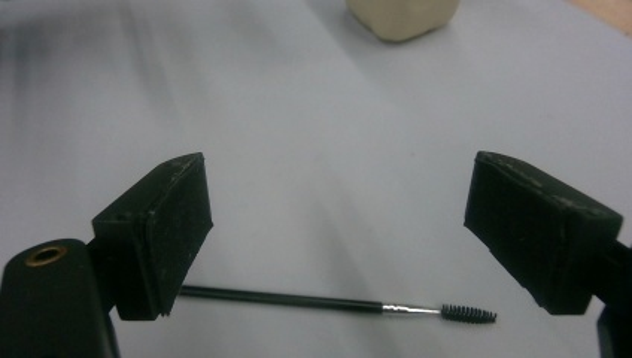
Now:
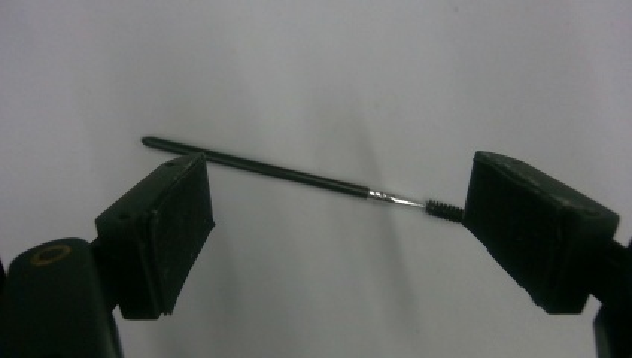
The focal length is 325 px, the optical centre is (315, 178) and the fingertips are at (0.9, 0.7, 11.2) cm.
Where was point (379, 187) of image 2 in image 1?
[392, 300]
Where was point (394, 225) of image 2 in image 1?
[409, 335]
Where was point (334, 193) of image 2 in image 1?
[347, 312]
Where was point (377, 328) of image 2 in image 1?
out of view
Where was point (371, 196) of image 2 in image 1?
[386, 309]
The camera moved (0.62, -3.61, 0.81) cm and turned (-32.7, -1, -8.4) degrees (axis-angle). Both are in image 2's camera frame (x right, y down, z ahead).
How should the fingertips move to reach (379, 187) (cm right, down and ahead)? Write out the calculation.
Same point in image 1: (392, 300)
Lens distortion: small
With the camera's turn undone = (392, 300) rotated by (32.7, 1, 8.4) degrees = (390, 119)
Parallax in y = 119 − 187 = -68 px
Pixels from centre = 119 − 178 = -59 px
Depth = (focal length × move down − pixels from centre × move ahead) ÷ parallax = (325 × (-3.61) − (-59) × 0.81) ÷ (-68) = (-1173.25 − (-47.79)) ÷ (-68) = -1125.46 ÷ (-68) = 16.6 cm
Right of the camera = (x − centre x) × depth ÷ focal length = (379 − 315) × 16.6 ÷ 325 = 3.3 cm
Down from the camera = (y − centre y) × depth ÷ focal length = (187 − 178) × 16.6 ÷ 325 = 0.5 cm
Offset = (right, down, depth) − fingertips = (3.3, 0.5, 16.6) − (0.9, 0.7, 11.2) = (2.4, -0.2, 5.4) cm
Between the fingers? no
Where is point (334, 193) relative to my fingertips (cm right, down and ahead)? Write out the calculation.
Same point in image 1: (347, 312)
Lens distortion: small
With the camera's turn undone = (347, 312) rotated by (32.7, 1, 8.4) degrees = (345, 123)
Parallax in y = 123 − 193 = -70 px
Pixels from centre = 123 − 178 = -55 px
Depth = (focal length × move down − pixels from centre × move ahead) ÷ parallax = (325 × (-3.61) − (-55) × 0.81) ÷ (-70) = (-1173.25 − (-44.55)) ÷ (-70) = -1128.7 ÷ (-70) = 16.1 cm
Right of the camera = (x − centre x) × depth ÷ focal length = (334 − 315) × 16.1 ÷ 325 = 0.9 cm
Down from the camera = (y − centre y) × depth ÷ focal length = (193 − 178) × 16.1 ÷ 325 = 0.7 cm
Offset = (right, down, depth) − fingertips = (0.9, 0.7, 16.1) − (0.9, 0.7, 11.2) = (0.0, 0.0, 4.9) cm
Between the fingers? no
